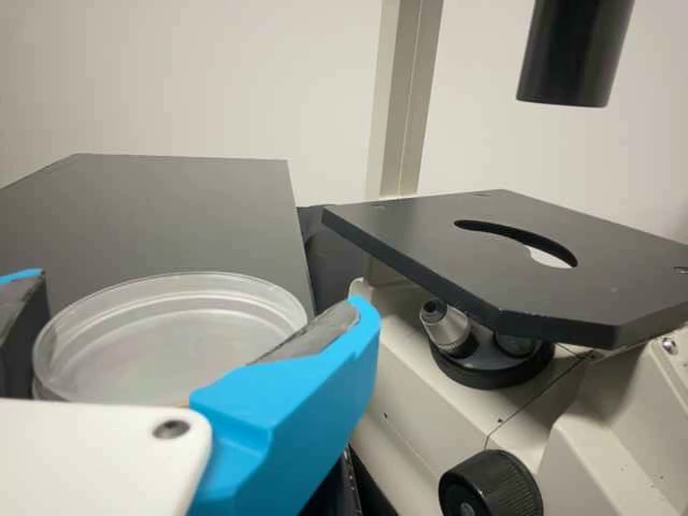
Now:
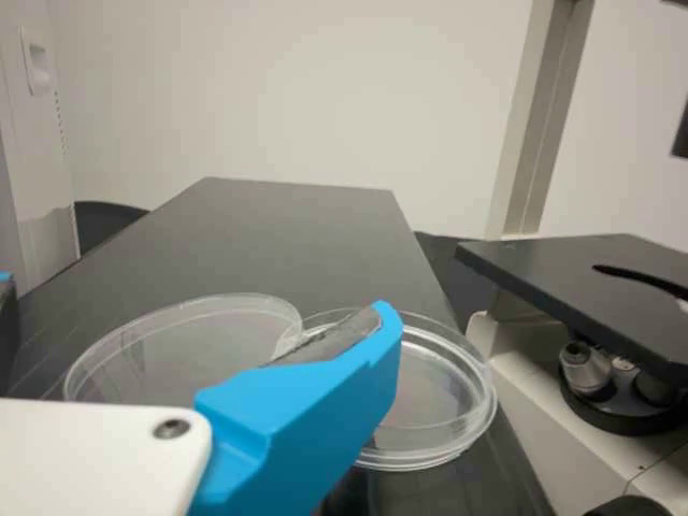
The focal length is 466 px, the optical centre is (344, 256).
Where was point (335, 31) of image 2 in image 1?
out of view
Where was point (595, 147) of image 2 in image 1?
[494, 113]
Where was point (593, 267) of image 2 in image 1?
[455, 223]
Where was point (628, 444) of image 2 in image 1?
[489, 398]
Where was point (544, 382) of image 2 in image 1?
[417, 343]
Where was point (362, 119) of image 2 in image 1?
[264, 89]
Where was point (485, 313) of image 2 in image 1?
[362, 279]
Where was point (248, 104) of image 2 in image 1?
[136, 74]
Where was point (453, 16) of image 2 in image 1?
out of view
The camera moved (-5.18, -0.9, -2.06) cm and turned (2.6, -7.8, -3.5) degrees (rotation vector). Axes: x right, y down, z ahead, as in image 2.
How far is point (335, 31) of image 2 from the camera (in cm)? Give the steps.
Same point in image 1: out of view, so can't triangulate
Depth by eye ~ 99.3 cm
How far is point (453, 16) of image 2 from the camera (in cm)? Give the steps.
Same point in image 1: out of view, so can't triangulate
Depth by eye ~ 98.3 cm
